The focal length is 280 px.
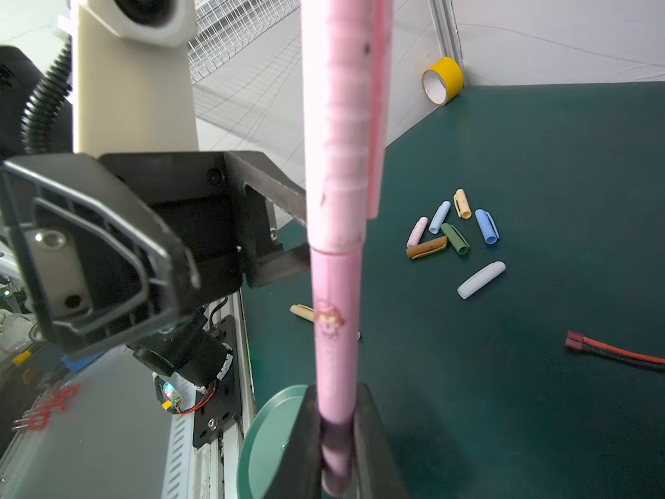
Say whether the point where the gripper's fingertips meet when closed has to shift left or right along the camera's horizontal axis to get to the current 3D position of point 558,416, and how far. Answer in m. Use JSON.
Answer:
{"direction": "right", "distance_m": 0.176}

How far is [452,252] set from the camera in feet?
1.234

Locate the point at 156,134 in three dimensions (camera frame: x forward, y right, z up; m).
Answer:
(0.127, -0.080, 0.049)

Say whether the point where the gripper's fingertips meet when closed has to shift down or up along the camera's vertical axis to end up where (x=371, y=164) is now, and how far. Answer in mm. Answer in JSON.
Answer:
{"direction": "up", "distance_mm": 64}

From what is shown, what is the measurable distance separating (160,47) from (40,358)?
38.81 inches

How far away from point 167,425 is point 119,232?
18.72 inches

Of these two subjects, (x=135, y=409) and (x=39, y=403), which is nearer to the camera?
(x=135, y=409)

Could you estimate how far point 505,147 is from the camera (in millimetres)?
466

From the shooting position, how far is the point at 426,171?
536 millimetres

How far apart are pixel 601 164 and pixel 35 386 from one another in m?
1.270

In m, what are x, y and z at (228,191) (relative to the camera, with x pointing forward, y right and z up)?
(0.147, -0.054, 0.029)

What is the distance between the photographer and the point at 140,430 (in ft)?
1.488

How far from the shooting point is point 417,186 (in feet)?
1.700

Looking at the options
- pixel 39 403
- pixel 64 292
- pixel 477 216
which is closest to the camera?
pixel 64 292

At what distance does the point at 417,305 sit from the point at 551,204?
8.18 inches

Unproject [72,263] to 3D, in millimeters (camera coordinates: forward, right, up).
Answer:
(93, -85, -4)

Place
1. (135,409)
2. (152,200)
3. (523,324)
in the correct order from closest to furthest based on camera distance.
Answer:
1. (152,200)
2. (523,324)
3. (135,409)

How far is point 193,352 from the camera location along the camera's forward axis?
0.394 m

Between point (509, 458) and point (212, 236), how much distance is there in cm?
26.4

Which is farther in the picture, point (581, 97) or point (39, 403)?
point (39, 403)

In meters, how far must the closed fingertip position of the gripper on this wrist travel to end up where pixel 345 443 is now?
0.017

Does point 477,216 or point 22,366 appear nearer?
point 477,216

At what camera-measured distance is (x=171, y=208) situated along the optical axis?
0.426 feet

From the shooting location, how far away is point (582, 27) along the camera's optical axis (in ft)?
1.472

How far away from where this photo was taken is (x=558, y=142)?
411mm

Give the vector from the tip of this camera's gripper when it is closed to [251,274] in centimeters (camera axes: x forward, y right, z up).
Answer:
(5.7, -4.5, 3.5)

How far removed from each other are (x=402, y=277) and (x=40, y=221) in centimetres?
36.0
